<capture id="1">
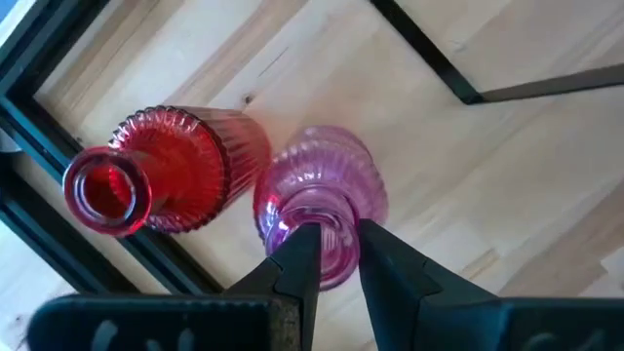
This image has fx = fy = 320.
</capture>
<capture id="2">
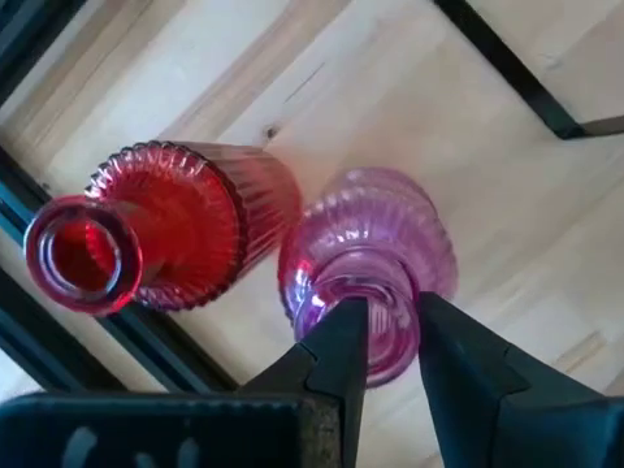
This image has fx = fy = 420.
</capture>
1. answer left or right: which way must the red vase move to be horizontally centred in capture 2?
right
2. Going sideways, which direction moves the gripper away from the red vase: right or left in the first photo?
right
